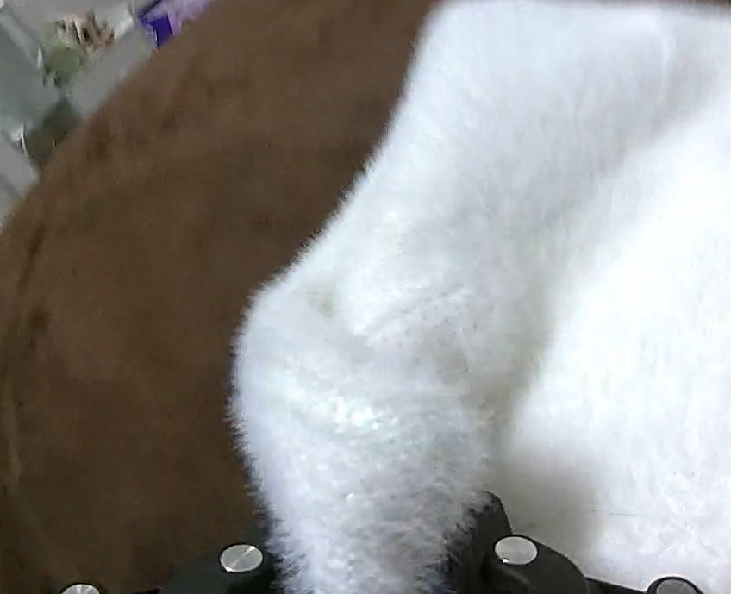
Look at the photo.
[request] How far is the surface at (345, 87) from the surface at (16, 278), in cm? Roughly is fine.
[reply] 27
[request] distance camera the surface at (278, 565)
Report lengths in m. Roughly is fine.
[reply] 0.08
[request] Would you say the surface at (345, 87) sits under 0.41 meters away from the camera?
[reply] Yes
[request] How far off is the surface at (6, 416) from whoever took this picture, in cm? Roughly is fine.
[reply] 26
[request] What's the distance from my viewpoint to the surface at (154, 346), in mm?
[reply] 250
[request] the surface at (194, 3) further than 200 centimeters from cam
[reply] No
